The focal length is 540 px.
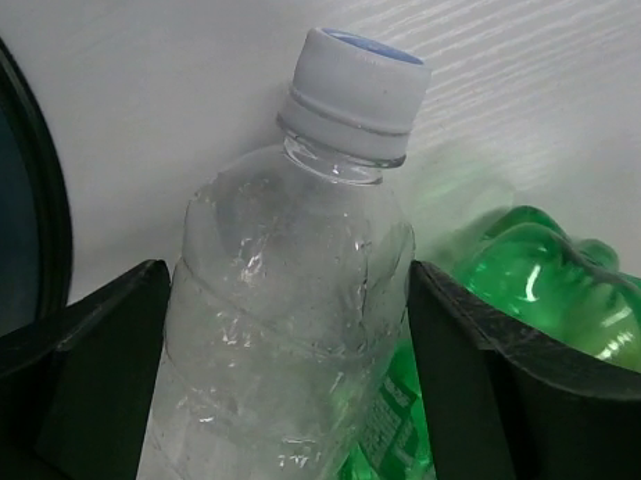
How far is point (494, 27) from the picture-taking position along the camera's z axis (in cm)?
16.5

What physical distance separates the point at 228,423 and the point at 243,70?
10.6 cm

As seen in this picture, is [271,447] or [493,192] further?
[493,192]

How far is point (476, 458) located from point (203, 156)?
5.01 inches

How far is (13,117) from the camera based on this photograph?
0.548ft

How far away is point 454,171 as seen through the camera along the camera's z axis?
0.182 meters

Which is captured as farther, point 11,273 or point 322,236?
point 11,273

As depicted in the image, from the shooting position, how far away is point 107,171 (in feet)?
0.595

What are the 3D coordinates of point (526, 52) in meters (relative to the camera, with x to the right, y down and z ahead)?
(0.064, -0.059, 0.168)

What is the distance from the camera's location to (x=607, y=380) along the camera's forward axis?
7.0 centimetres

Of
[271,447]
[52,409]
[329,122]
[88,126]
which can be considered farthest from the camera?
[88,126]

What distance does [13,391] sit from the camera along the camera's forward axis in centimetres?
7.1

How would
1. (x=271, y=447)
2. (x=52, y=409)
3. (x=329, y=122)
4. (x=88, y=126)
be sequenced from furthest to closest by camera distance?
(x=88, y=126) > (x=271, y=447) > (x=329, y=122) > (x=52, y=409)

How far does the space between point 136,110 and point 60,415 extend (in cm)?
11.6

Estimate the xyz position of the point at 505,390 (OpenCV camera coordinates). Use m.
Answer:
(0.025, 0.021, 0.076)

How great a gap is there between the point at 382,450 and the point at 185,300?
0.249 feet

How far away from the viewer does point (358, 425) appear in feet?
0.552

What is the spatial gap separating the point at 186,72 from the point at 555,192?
129 mm

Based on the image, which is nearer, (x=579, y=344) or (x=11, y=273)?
(x=579, y=344)

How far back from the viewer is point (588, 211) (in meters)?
0.186

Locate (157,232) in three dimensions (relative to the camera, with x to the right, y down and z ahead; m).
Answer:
(-0.057, -0.003, 0.189)

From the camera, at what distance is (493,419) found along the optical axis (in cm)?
8.1

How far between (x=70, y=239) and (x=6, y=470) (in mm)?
132
